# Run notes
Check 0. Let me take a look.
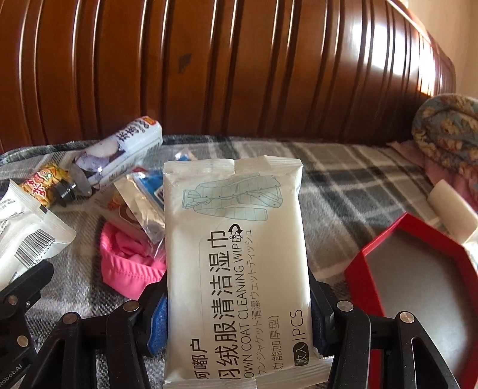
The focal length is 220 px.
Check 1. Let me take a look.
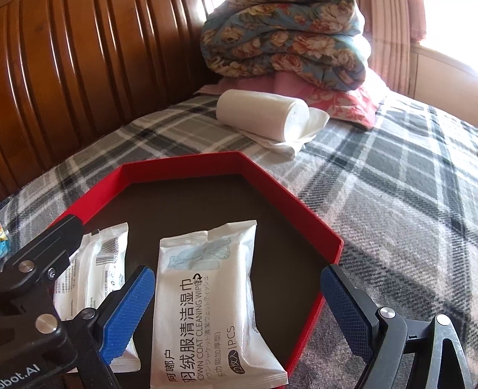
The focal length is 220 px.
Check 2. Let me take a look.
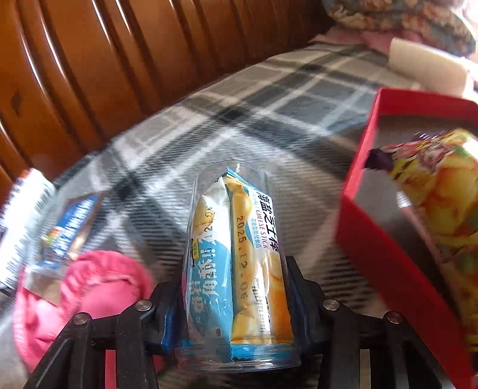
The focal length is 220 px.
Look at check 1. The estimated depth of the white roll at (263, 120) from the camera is 0.315 m.
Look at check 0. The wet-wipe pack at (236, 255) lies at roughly 0.075 m from the camera.
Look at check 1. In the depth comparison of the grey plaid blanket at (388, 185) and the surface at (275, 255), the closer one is the surface at (275, 255).
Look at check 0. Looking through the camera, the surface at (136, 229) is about 0.188 m away.
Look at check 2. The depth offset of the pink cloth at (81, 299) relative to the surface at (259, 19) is -0.236 m.
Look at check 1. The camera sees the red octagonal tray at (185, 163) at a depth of 0.248 m.
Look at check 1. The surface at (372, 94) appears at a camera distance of 0.498 m.
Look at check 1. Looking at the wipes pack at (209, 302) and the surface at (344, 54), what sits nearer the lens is the wipes pack at (209, 302).
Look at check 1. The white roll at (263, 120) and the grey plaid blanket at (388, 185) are 0.201 m apart.
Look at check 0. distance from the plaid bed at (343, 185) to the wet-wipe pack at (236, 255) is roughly 0.328 m
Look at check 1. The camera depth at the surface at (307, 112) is 0.320 m.
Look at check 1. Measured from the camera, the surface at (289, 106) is 0.291 m away.
